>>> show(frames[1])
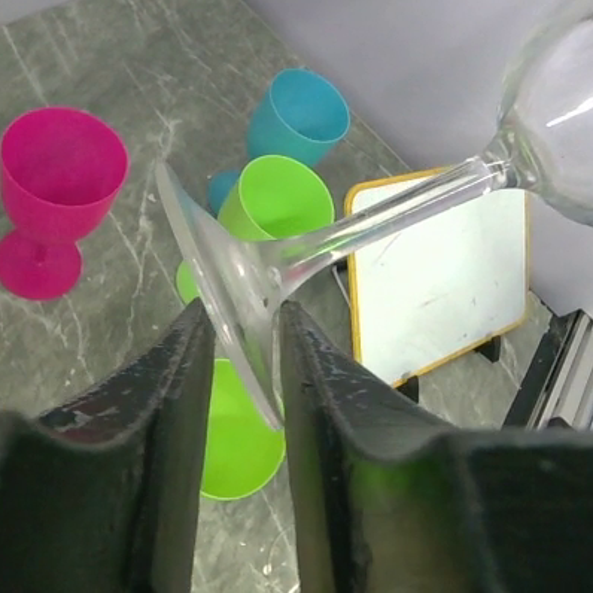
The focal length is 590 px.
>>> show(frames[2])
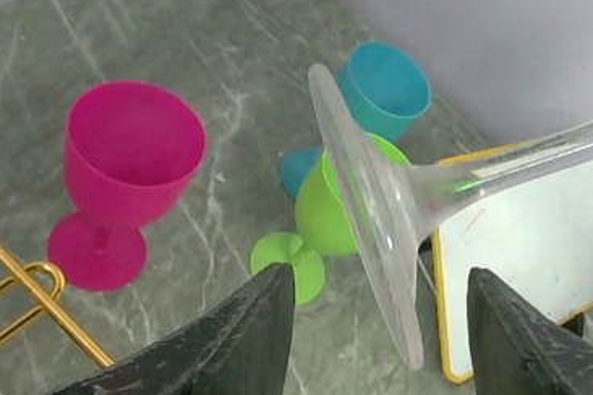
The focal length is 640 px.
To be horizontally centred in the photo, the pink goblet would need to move right.
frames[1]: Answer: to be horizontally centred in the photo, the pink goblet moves right.
